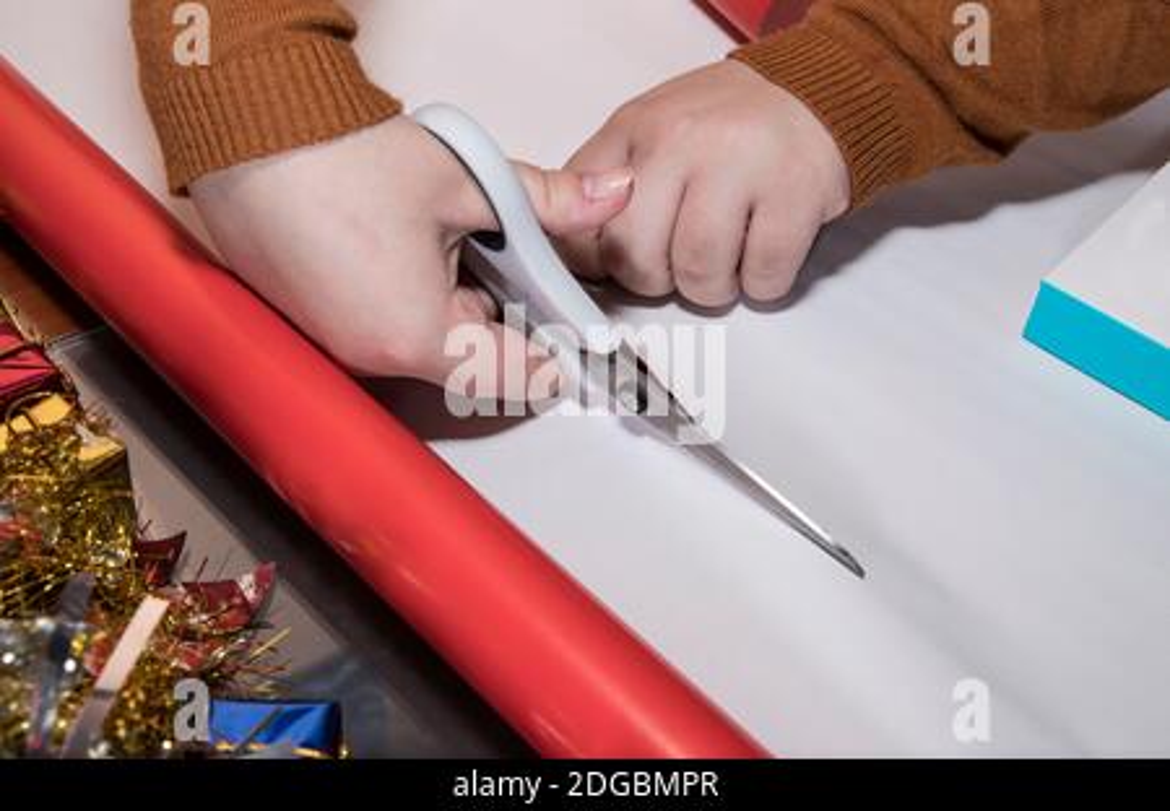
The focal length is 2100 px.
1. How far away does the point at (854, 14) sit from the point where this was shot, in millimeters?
763
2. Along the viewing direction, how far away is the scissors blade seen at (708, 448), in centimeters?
70.1
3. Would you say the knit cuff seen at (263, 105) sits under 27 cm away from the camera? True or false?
false
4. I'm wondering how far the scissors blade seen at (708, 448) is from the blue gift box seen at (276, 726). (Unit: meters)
0.173
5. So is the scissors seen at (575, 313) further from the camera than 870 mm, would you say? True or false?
false
